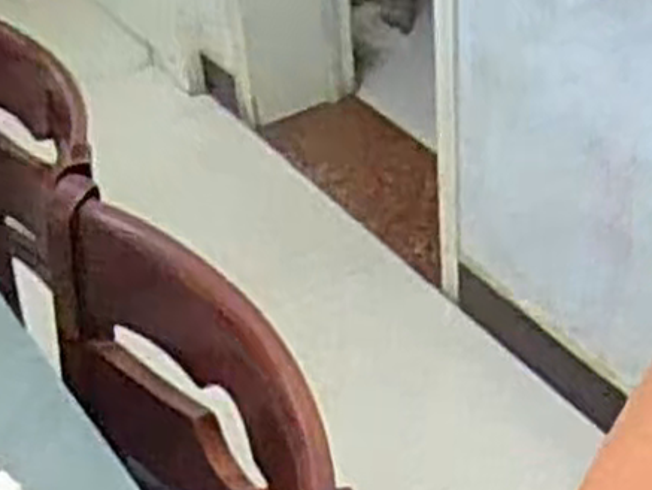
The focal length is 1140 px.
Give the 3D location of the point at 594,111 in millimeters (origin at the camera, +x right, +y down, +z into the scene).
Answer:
(357, -175, 1543)

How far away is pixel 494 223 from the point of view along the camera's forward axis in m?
1.738

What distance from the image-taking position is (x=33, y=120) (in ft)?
3.502

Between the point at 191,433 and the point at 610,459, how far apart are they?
0.528m

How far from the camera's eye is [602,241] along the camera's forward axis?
1669 millimetres

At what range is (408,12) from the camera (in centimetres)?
258.8

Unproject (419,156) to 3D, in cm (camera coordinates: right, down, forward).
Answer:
(19.0, -17.6, 234.4)

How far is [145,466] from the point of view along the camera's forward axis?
0.862 meters

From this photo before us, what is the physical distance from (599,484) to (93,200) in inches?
21.53

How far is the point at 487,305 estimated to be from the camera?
1804mm

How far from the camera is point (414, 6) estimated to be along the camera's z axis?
8.432 ft

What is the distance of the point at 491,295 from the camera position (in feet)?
5.876

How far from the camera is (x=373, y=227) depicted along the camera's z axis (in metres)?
2.209

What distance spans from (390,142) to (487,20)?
842 mm

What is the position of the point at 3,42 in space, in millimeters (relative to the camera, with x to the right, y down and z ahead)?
(-287, -178, 1045)

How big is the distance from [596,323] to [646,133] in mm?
353
